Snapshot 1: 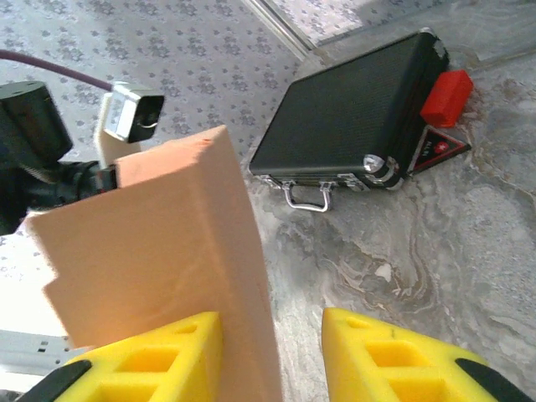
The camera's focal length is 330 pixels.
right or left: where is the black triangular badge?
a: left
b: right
b: right
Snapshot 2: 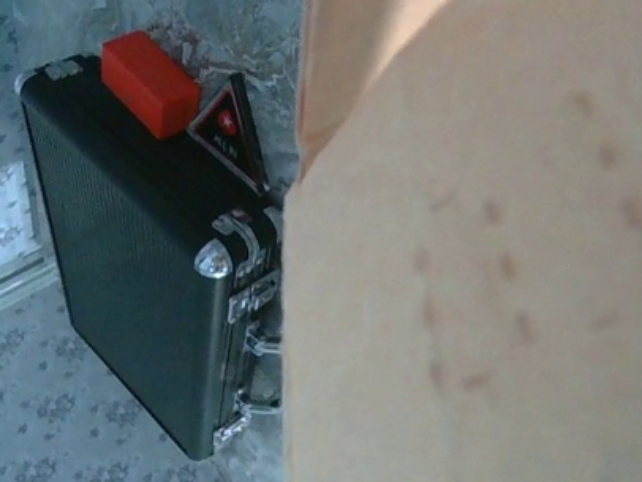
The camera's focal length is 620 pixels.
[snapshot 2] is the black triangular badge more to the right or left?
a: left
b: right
a: left
